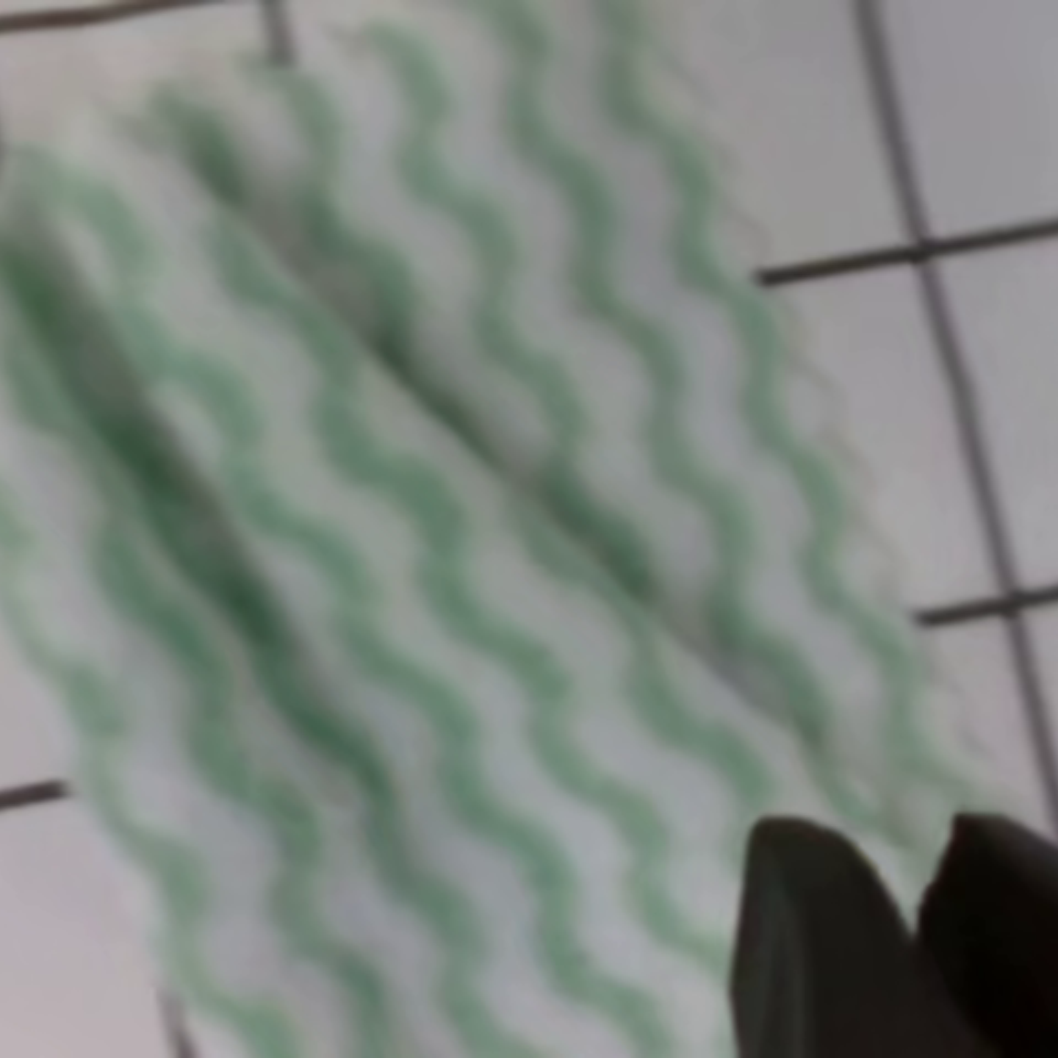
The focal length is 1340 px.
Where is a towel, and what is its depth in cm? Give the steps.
Position in the image: (389, 574)
Opposite edges: (71, 717), (812, 365)
Size in pixels = √((812 − 71)² + (717 − 365)²) = 820 px
True size ≈ 12.0 cm
Depth = focal length × true size / size in pixels = 1340 × 12.0 / 820 = 19.6 cm
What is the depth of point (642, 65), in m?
0.201
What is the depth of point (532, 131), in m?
0.199
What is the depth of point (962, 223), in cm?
20.8
